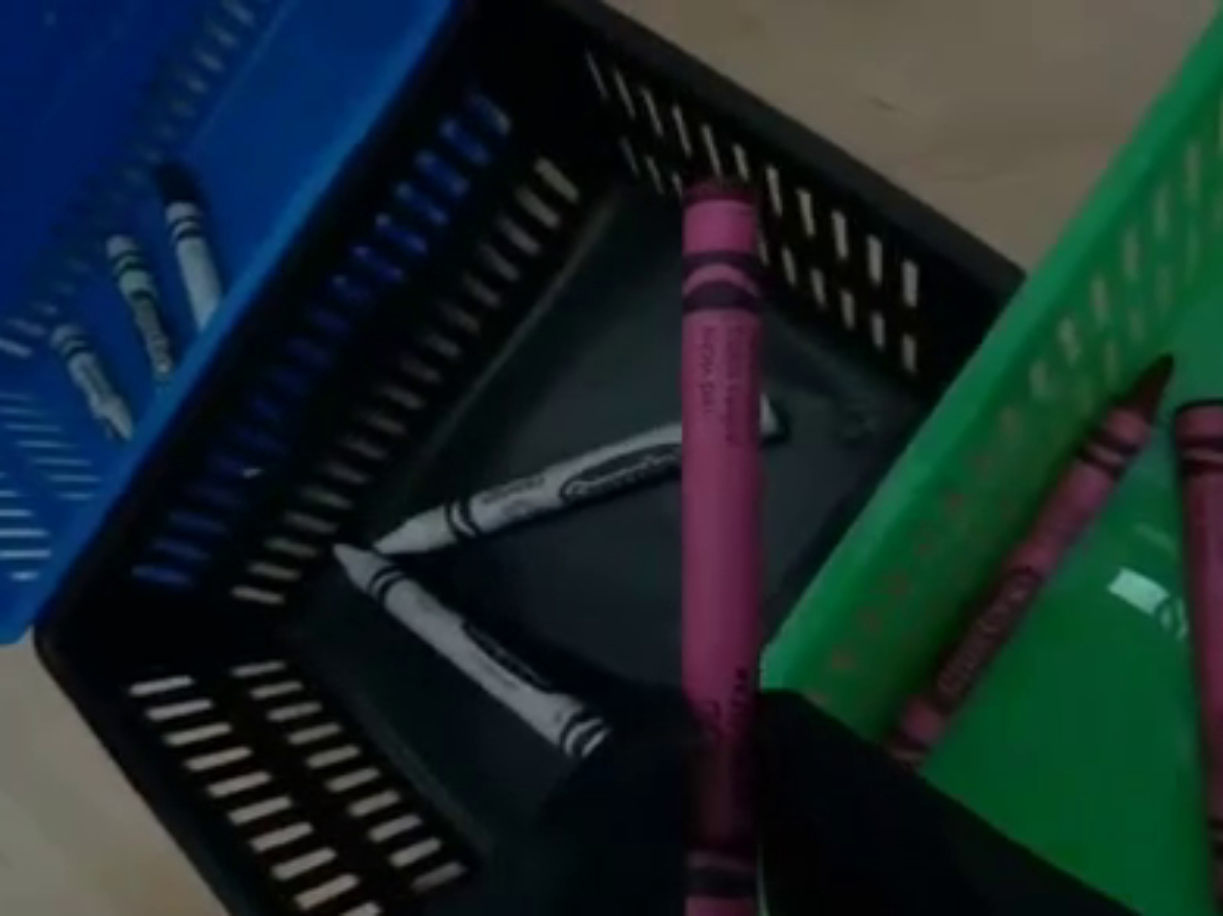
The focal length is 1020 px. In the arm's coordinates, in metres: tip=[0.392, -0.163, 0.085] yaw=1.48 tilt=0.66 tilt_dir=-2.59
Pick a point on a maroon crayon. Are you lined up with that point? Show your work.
Maroon crayon: pixel (720, 464)
Where the gripper would land if lowered straight down: (889, 738)
Gap right in the picture ~ 0.005 m (as if seen from straight overhead; perspective puts the point's pixel left of the landing spot)
Gap up in the picture ~ 0.027 m
Picture right, in the arm's axes = (cos(yaw), sin(yaw)) = (cos(1.48), sin(1.48)) = (0.091, 0.996)
Picture up, in the arm's axes = (-sin(yaw), cos(yaw)) = (-0.996, 0.091)
Move = gap right * picture right + gap up * picture up = 0.005 * (0.091, 0.996) + 0.027 * (-0.996, 0.091) = (-0.026, 0.007) m
New position = tip + move = (0.392, -0.163) + (-0.026, 0.007) = (0.366, -0.156) m
Length of the move = sqrt((-0.026)**2 + 0.007**2) = 0.027 m
Lined up (within 0.02 m)? 0.027 >= 0.02, so no
